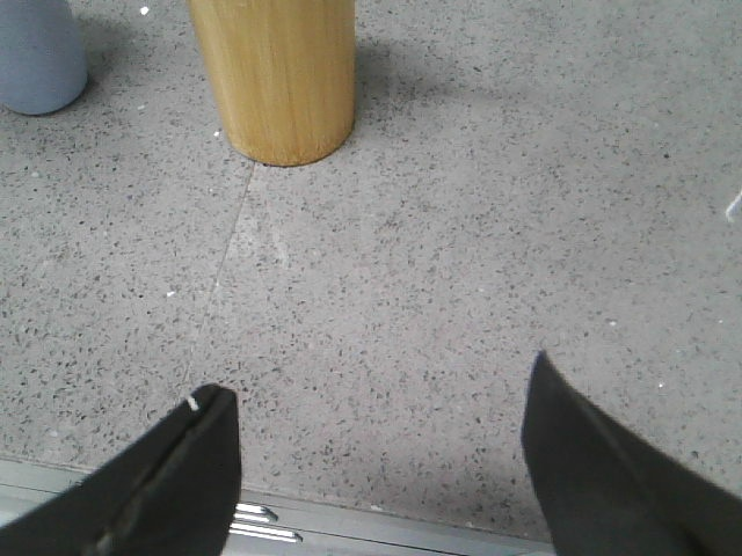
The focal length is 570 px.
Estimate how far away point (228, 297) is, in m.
0.288
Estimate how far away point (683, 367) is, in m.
0.271
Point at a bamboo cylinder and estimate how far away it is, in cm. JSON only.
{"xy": [279, 57], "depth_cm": 26.7}
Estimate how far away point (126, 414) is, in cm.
25.9
